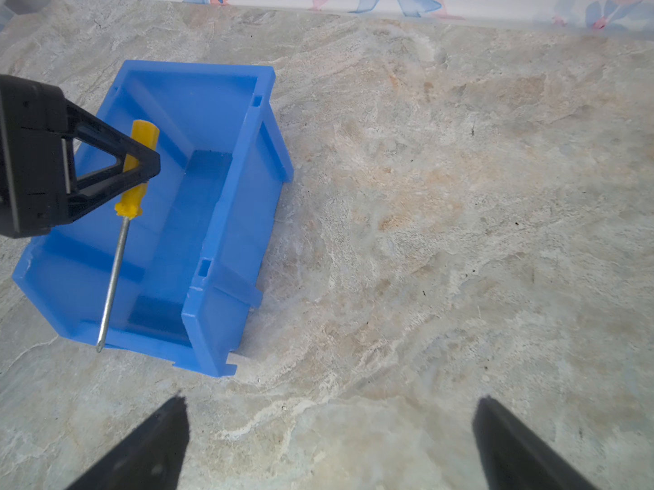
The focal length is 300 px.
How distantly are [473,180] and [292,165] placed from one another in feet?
0.640

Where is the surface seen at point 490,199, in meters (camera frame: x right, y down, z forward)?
(0.169, -0.044, 0.308)

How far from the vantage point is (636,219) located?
0.279 m

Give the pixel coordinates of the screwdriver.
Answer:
(120, 247)

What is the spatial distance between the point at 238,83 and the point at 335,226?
156 mm

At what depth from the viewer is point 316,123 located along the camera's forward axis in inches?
14.74

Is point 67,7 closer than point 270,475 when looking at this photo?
No

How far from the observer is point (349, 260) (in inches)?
12.25

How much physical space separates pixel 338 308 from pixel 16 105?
24.6 cm

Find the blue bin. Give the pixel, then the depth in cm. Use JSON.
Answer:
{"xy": [222, 233], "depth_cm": 21.7}

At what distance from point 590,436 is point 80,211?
0.388 meters

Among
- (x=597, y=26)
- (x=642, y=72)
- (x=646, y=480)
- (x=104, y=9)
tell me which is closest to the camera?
(x=646, y=480)

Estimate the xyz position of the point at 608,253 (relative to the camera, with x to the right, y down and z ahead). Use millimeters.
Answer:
(261, 7, 274)

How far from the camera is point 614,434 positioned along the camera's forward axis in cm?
23.2

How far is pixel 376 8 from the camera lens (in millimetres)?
442

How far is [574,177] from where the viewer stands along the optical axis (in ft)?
0.989

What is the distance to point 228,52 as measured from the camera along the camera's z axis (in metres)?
0.442

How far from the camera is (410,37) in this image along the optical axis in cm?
39.7

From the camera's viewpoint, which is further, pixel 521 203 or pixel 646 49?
pixel 646 49
